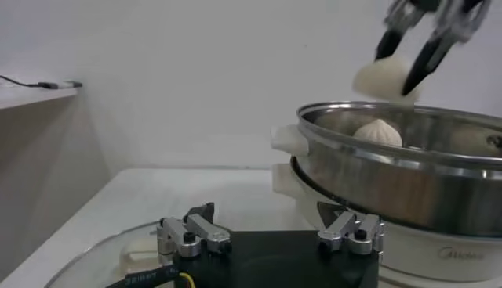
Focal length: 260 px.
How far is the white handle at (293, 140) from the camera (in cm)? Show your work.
Real span ≈ 4.3 cm
Endpoints: (271, 140), (307, 140)
Apparent span = 307 − 271 = 36 px
Depth = focal length × real span / apparent span = 260 × 4.3 / 36 = 31.1 cm
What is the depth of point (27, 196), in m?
0.700
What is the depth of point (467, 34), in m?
0.242
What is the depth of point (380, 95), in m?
0.306
